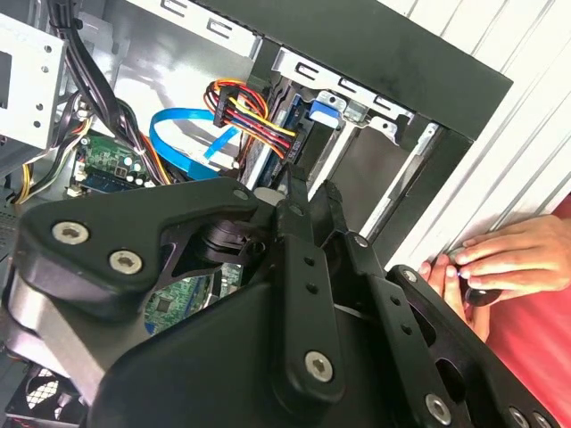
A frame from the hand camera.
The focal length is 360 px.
Give me the depth of the surface at [40, 60]. Report lengths in centimeters. 17.3 cm.
Give me the depth of the surface at [439, 144]. Report lengths in centimeters. 20.0 cm.
Give me the depth of the surface at [285, 286]. Report lengths in centimeters. 7.9 cm.
